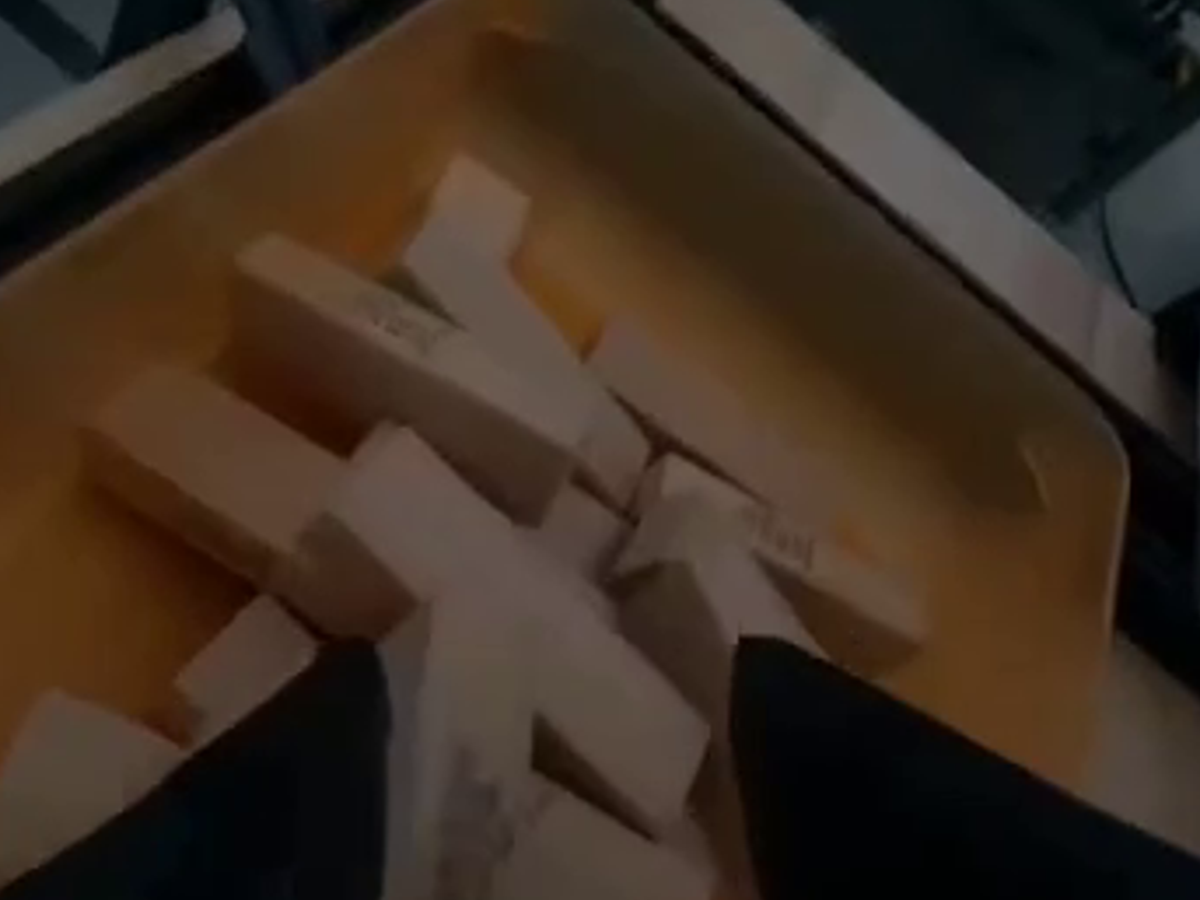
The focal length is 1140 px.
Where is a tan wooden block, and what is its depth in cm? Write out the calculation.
Position in the image: (215, 471)
Edges: (168, 526), (243, 404)
Span in pixels = √((243 − 168)² + (526 − 404)²) = 143 px
True span ≈ 2.7 cm
Distance from the camera = focal length × true span / span in pixels = 1140 × 2.7 / 143 = 21.5 cm
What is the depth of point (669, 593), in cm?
21.1
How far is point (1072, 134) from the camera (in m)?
2.615
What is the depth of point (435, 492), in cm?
18.8
